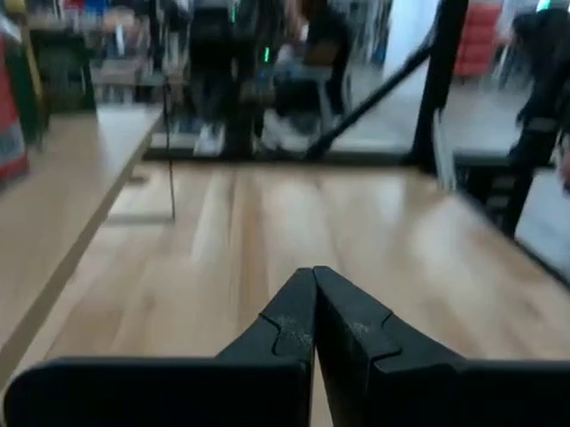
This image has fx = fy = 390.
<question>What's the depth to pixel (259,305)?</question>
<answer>Around 0.362 m.</answer>
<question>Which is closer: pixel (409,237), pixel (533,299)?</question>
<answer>Pixel (533,299).</answer>
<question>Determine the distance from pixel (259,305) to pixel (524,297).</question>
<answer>Around 0.272 m.</answer>
